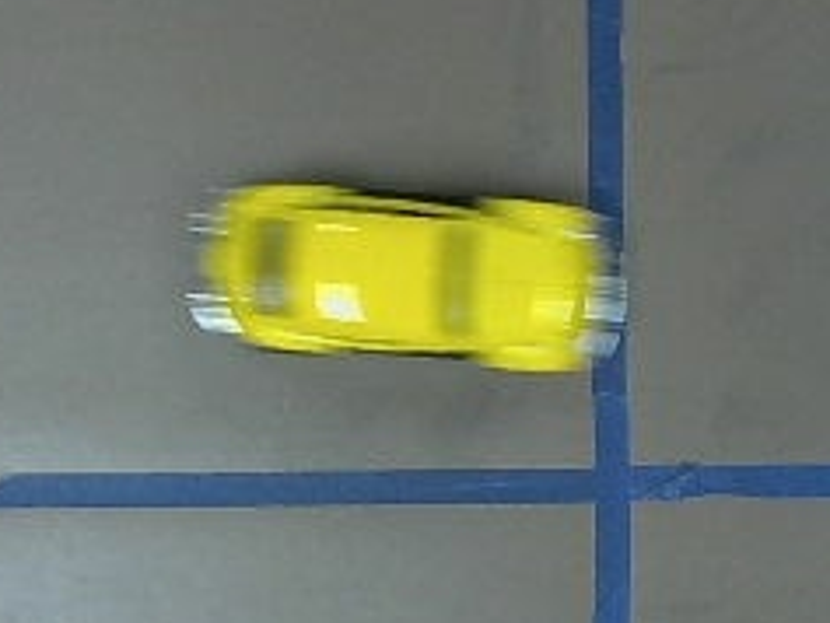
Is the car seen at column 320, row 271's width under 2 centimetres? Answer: no
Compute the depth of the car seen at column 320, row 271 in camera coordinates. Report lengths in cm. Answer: 45.0 centimetres
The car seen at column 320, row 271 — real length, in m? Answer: 0.122 metres
